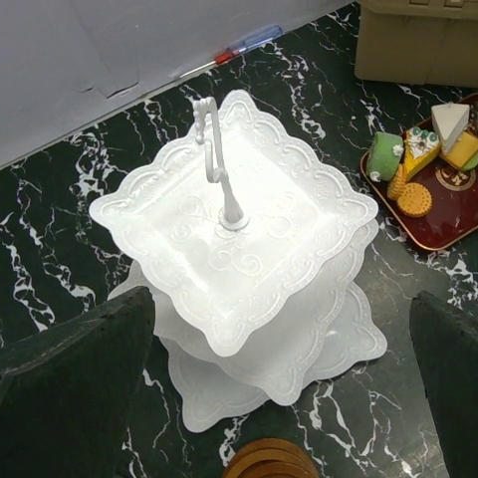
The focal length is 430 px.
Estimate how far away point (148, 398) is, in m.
0.503
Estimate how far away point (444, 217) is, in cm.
57.4
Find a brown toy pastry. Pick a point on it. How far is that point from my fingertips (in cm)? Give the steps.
Where the fingertips would meet: pixel (280, 294), depth ≈ 14.9 cm
Brown toy pastry: pixel (416, 198), depth ≈ 57.2 cm
Ahead = object depth - fingertip depth = 57.2 - 14.9 = 42.3 cm
Right of the fingertips ≈ 17.5 cm
Down from the fingertips ≈ -7.7 cm
Total distance = √(ahead² + right² + down²) = √(42.3² + 17.5² + (-7.7)²) = 46.4 cm
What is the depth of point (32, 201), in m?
0.597
